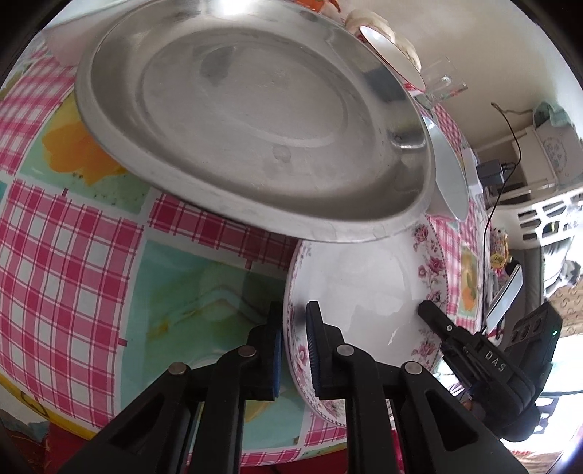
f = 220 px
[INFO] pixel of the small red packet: No small red packet in this image.
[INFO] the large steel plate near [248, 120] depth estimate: 105 millimeters.
